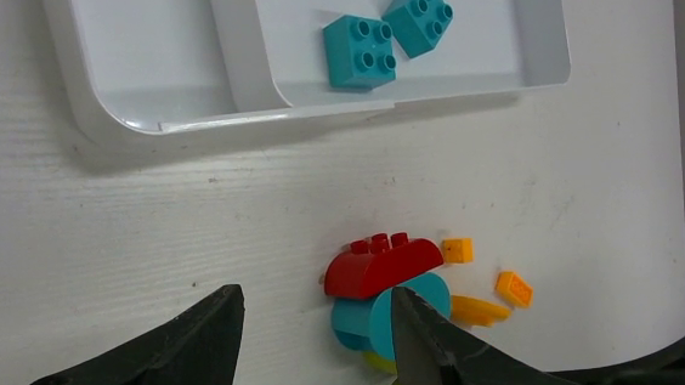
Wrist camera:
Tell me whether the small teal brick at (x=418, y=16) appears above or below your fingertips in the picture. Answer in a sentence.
The small teal brick at (x=418, y=16) appears above the fingertips in the picture.
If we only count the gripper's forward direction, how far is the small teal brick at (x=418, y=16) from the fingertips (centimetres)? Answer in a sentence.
That'd be 19.1 centimetres.
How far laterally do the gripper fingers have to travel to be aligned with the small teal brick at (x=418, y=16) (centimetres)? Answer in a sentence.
It comes to 5.1 centimetres right.
